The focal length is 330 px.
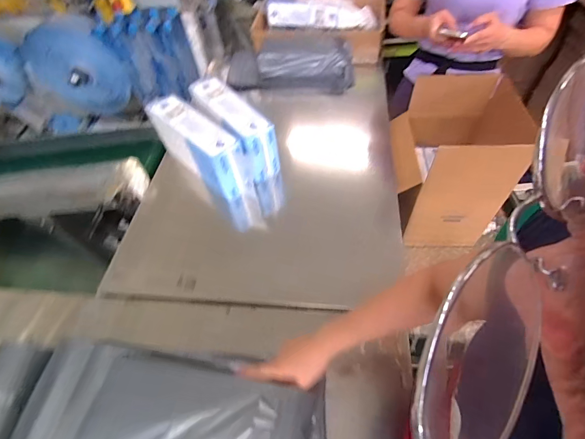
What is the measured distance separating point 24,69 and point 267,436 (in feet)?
6.09

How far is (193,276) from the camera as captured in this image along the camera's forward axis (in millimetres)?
769

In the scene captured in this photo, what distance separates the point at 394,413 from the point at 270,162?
66.0 cm

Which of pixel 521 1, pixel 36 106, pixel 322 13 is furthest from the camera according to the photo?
pixel 36 106

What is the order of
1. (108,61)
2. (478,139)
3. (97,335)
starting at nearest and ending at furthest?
1. (97,335)
2. (478,139)
3. (108,61)

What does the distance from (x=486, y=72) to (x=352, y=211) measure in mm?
589

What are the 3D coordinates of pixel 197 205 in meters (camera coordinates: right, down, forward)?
(-0.292, -0.041, 1.021)

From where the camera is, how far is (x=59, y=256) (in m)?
1.87

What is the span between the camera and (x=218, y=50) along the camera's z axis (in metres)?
1.72

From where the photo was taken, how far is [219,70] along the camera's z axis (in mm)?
1465

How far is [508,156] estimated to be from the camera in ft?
2.62

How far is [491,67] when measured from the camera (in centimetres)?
102.1

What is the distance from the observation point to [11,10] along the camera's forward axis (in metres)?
1.33

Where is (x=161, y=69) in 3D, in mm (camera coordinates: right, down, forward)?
(-644, -740, 1656)

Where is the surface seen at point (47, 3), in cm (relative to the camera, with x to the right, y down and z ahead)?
(-92.8, -82.1, 130.2)

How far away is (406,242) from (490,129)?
49.1 cm

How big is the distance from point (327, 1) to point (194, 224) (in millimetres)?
1187

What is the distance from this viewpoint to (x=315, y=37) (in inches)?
50.83

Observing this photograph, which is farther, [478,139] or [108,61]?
[108,61]

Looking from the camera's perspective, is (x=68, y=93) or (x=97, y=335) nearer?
(x=97, y=335)

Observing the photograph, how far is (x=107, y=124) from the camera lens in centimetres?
181.1

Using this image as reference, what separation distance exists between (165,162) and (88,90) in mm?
1015

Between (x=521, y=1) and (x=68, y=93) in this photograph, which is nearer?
(x=521, y=1)
